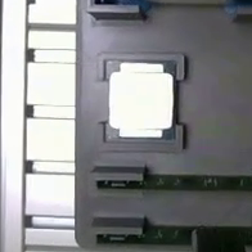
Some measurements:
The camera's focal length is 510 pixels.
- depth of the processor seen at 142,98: 13.2in
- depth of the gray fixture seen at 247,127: 13.5in
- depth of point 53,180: 14.6in
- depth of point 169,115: 13.2in
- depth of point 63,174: 14.6in
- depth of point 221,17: 13.3in
